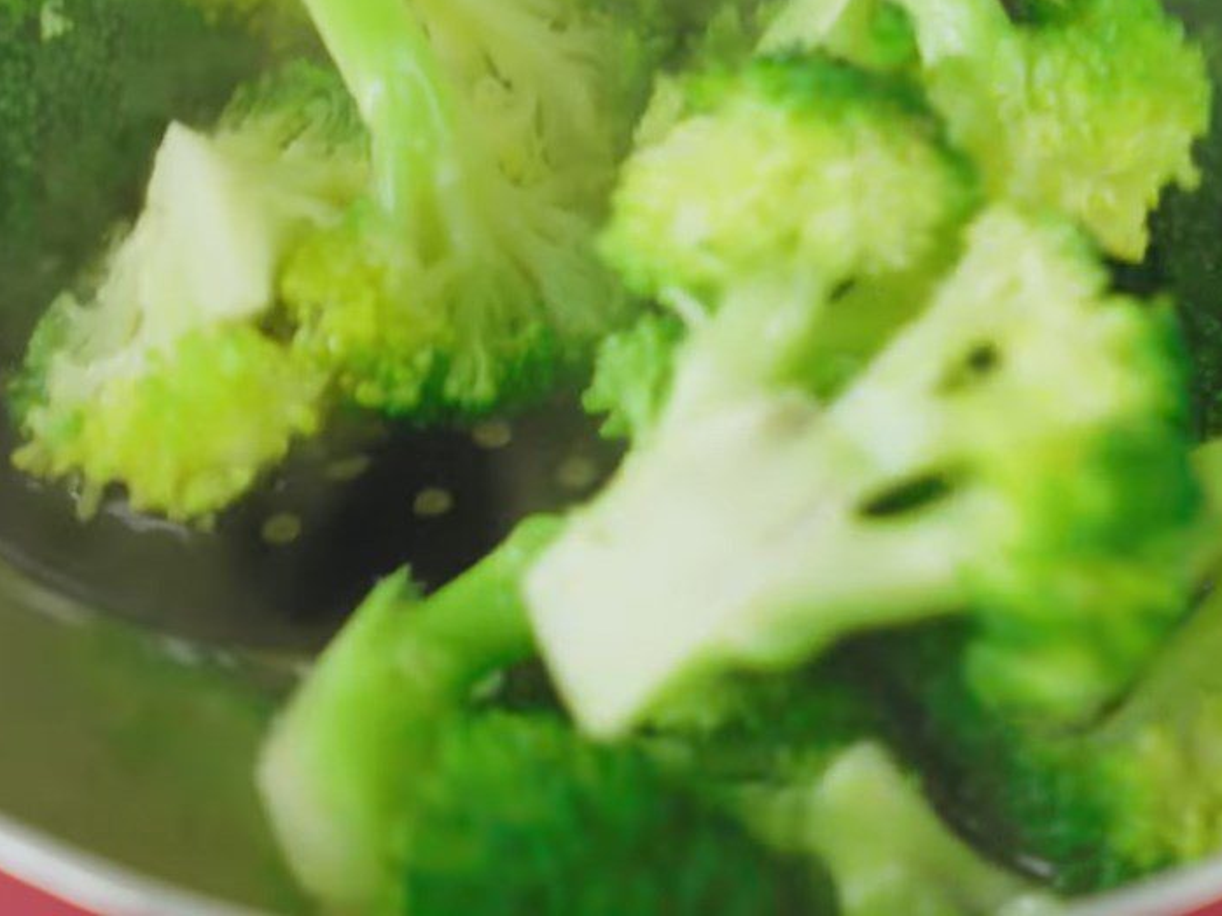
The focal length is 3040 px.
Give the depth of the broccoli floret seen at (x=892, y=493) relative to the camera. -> 26.0cm
